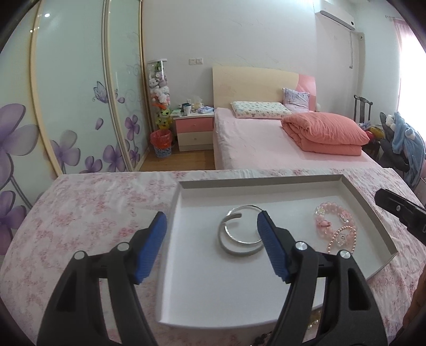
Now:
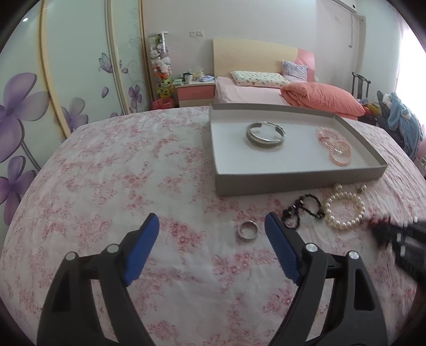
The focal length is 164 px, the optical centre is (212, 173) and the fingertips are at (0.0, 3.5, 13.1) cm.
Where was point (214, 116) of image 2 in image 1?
[185, 195]
